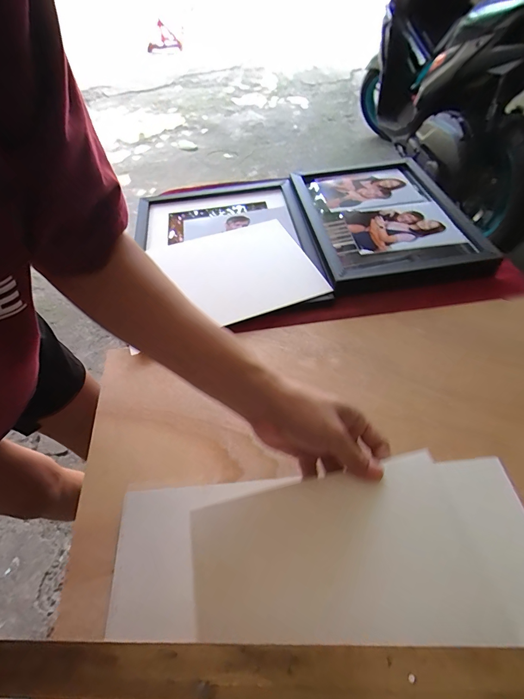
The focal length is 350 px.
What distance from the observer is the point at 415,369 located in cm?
43.9

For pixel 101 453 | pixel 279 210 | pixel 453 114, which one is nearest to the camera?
pixel 101 453

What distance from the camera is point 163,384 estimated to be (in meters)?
0.447

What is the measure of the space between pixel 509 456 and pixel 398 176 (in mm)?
572

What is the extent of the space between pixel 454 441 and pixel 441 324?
17.0cm

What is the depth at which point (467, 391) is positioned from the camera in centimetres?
41.7

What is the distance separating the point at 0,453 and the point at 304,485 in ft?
1.699

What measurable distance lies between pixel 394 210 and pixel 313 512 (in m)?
0.547

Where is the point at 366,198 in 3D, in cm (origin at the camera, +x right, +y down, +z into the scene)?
(19.9, -29.0, 66.4)

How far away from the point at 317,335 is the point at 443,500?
0.808 feet

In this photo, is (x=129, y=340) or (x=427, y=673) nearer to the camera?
(x=427, y=673)

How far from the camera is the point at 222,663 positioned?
186 millimetres

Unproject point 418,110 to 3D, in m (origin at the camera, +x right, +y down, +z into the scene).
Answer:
(0.751, -1.149, 1.667)

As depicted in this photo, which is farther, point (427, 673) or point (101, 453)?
point (101, 453)

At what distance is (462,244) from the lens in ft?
1.853

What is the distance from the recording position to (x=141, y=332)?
32.5 cm

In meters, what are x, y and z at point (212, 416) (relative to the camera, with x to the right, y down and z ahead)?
(-0.059, 0.080, 0.418)

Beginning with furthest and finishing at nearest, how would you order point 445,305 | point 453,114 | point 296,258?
point 453,114, point 296,258, point 445,305

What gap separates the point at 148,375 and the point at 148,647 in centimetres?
30.6

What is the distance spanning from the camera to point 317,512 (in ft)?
1.006

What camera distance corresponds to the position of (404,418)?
405mm

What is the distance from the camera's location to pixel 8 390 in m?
0.340
